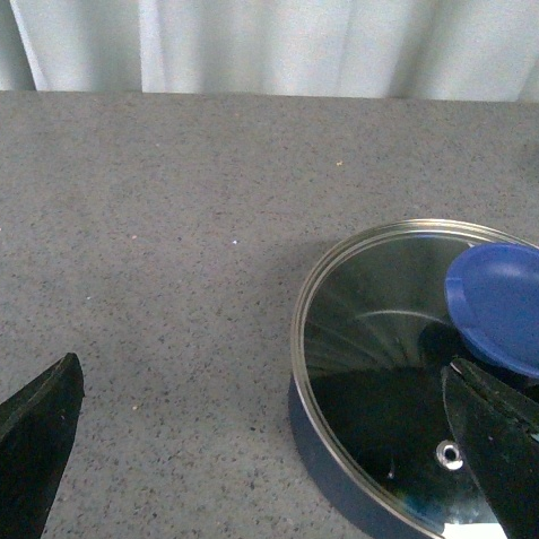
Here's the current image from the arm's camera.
tcp to the lid at column 513, row 294 along the approach axis, how far
Report lengths in centimeters. Digits only.
7.7
The lid at column 513, row 294 sideways from the fingers: how far? Report lengths in centimeters.
right: 11.2
